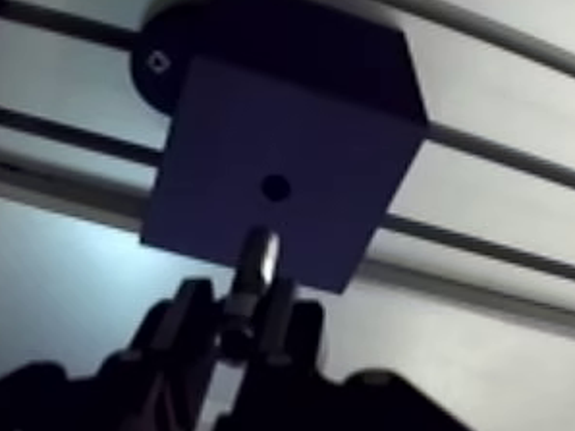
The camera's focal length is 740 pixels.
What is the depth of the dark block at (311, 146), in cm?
22.9
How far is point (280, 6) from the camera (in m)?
0.247
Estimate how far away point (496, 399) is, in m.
0.409
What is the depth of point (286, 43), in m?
0.229
